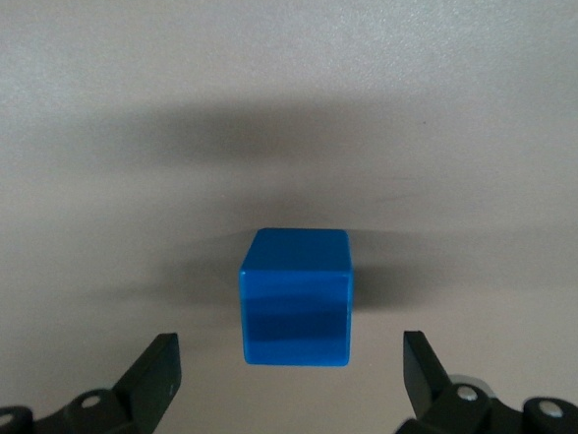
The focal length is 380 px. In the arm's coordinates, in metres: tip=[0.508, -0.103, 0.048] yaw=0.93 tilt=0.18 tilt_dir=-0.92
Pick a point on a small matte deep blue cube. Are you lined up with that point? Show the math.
Small matte deep blue cube: at (296, 271)
Where the gripper would land: (293, 324)
Offset right in the picture ≈ 0.002 m
Offset up in the picture ≈ 0.026 m
Picture right, in the arm's axes = (cos(yaw), sin(yaw)) = (cos(0.93), sin(0.93)) = (0.598, 0.802)
Picture up, in the arm's axes = (-sin(yaw), cos(yaw)) = (-0.802, 0.598)
Move = offset right × picture right + offset up × picture up = 0.002 × (0.598, 0.802) + 0.026 × (-0.802, 0.598) = (-0.020, 0.017) m
Goal = tip + move = (0.508, -0.103) + (-0.020, 0.017) = (0.488, -0.086) m
Distance to move = √((-0.020)² + 0.017²) = 0.026 m
Lined up (within 0.02 m)? 0.026 ≥ 0.02, so no
